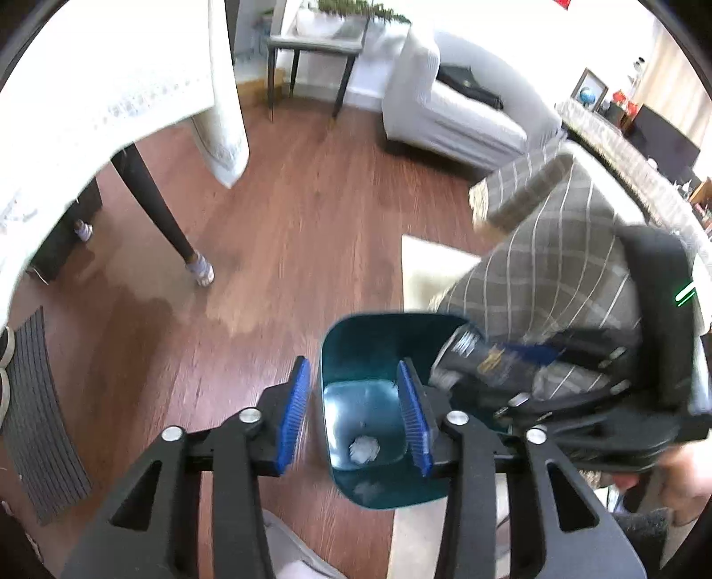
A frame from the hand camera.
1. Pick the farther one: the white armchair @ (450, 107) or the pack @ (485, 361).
The white armchair.
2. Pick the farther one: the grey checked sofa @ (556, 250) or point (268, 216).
Point (268, 216).
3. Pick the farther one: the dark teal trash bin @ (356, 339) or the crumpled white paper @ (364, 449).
The crumpled white paper.
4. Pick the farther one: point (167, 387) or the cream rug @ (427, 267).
The cream rug @ (427, 267).
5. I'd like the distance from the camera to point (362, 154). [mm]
About 1047 mm.
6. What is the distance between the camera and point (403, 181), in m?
About 0.998 m.
